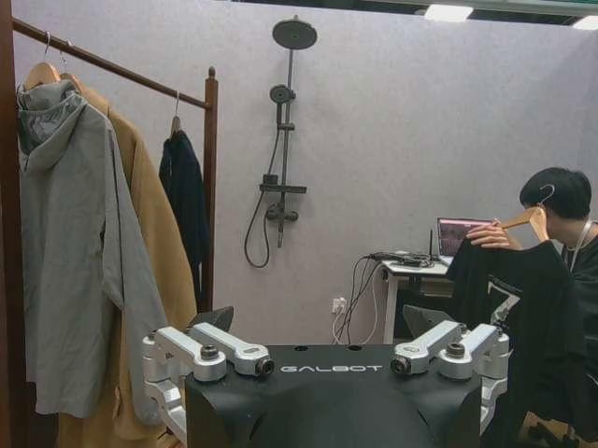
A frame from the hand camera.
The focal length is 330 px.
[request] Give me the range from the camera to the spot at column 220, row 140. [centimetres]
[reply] 190.2
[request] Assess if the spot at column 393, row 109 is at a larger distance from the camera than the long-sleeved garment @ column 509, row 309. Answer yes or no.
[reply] yes
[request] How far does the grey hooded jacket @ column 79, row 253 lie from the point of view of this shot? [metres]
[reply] 0.646
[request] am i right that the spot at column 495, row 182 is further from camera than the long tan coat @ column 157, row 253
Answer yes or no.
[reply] yes
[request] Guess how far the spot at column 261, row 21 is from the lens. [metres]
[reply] 1.833
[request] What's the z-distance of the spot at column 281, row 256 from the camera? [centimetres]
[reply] 196.9
